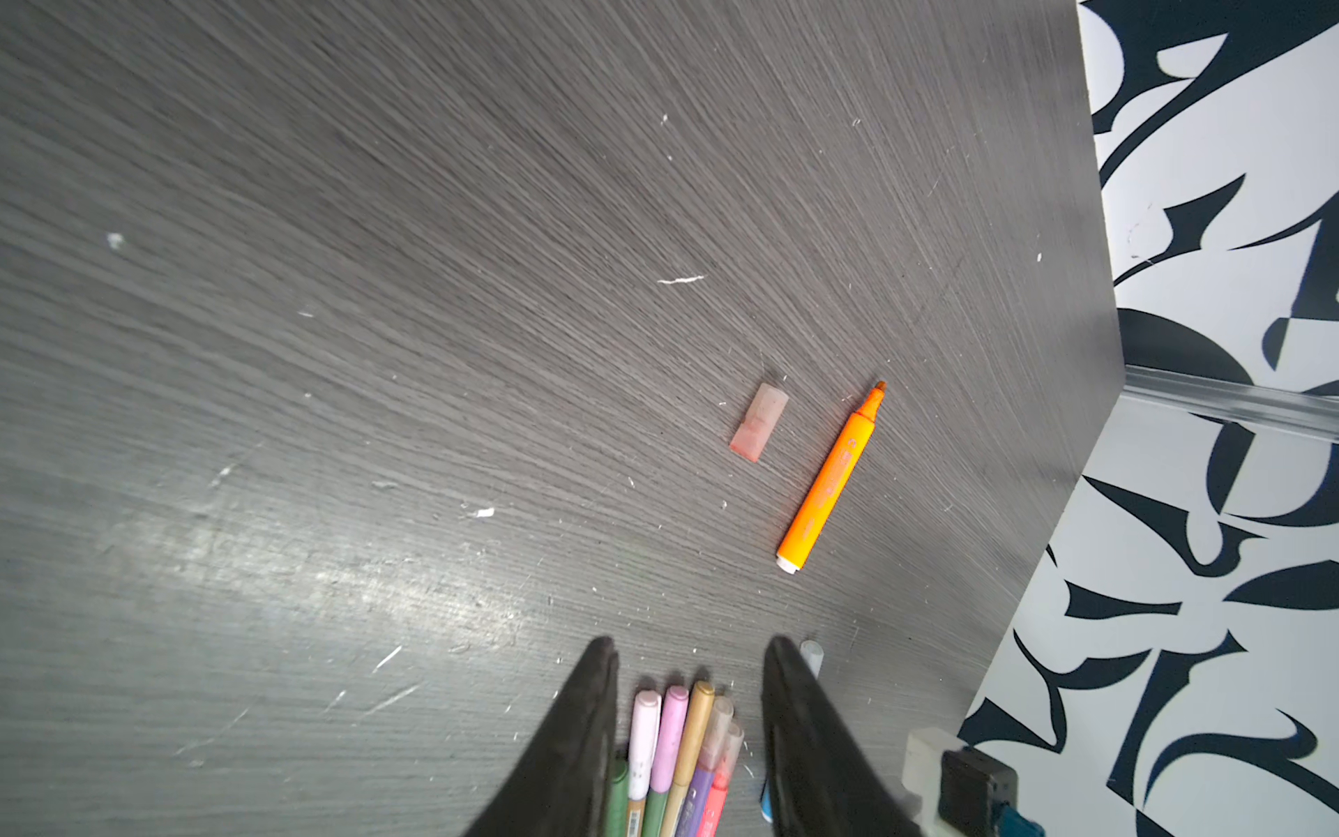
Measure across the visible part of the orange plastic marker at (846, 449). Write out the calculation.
Actual size ~ 12.3 cm
Opposite edges: (784, 570), (882, 381)
Size in the image = sqrt((882 - 784)**2 + (570 - 381)**2) = 213 px
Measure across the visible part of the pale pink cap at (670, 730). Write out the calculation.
Actual size ~ 6.0 cm
Opposite edges: (659, 792), (679, 686)
Size in the image = sqrt((679 - 659)**2 + (792 - 686)**2) = 108 px
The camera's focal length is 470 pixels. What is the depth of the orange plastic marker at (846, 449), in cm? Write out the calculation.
Distance = focal length * actual size / size in the image = 470 * 12.3 / 213 = 27.1 cm
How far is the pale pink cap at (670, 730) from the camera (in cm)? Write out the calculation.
Distance = focal length * actual size / size in the image = 470 * 6.0 / 108 = 26.1 cm
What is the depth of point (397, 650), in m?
0.17
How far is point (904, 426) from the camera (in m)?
0.34
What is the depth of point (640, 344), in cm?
19.7
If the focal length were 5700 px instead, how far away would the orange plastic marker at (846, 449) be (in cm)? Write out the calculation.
Distance = focal length * actual size / size in the image = 5700 * 12.3 / 213 = 329.2 cm
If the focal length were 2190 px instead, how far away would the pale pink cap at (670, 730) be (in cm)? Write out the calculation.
Distance = focal length * actual size / size in the image = 2190 * 6.0 / 108 = 121.7 cm
